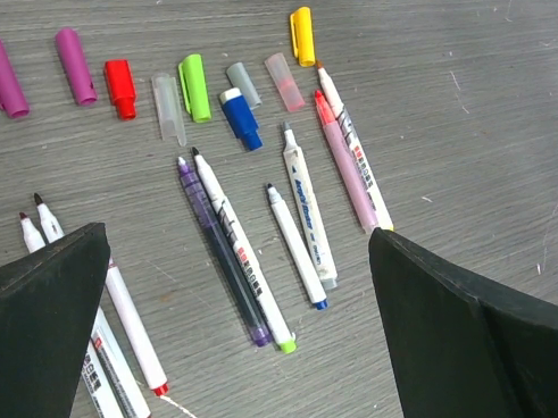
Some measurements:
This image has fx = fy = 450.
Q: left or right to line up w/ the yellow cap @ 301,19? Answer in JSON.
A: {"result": "right"}
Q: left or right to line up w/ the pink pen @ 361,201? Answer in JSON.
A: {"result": "right"}
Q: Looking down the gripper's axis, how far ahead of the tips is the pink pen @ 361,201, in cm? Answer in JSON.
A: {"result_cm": 10.2}
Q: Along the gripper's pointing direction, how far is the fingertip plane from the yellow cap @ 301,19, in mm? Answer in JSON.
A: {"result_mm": 208}
